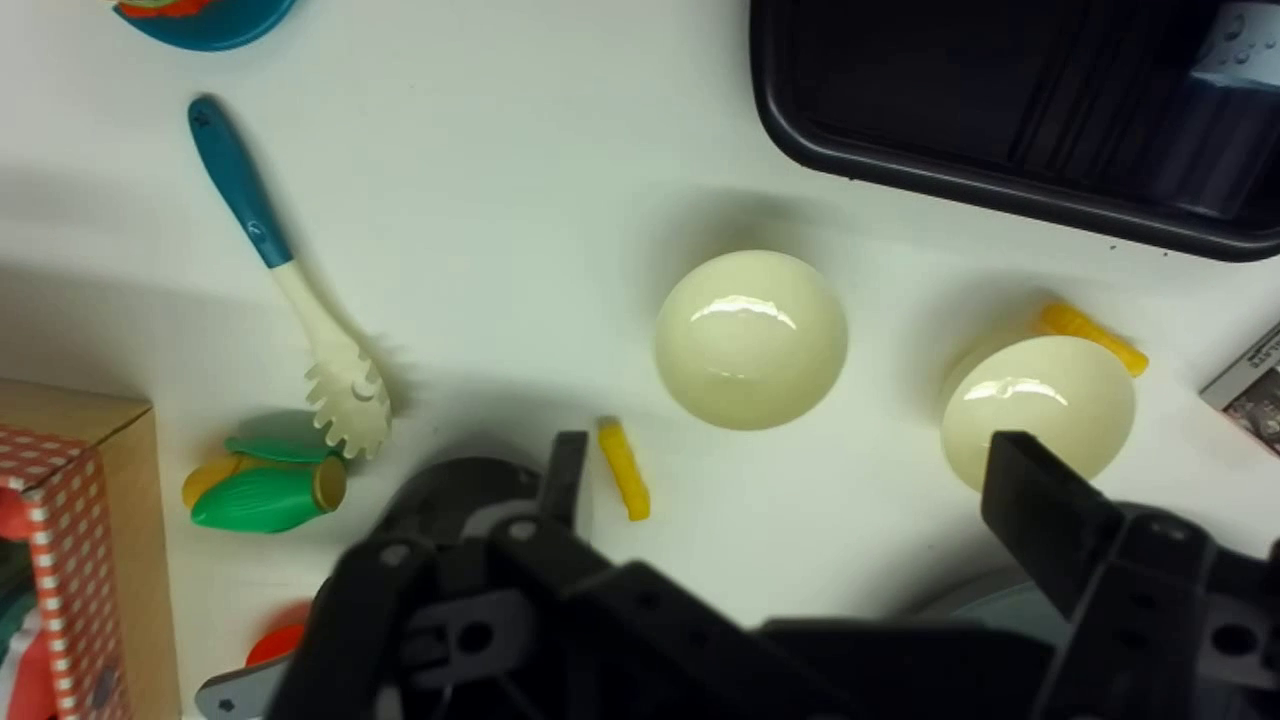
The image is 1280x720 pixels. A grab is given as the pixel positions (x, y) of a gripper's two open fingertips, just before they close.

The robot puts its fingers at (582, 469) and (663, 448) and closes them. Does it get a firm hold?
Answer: Yes

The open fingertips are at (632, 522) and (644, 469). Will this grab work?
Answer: No

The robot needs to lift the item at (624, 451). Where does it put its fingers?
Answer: [[596, 478], [658, 460]]

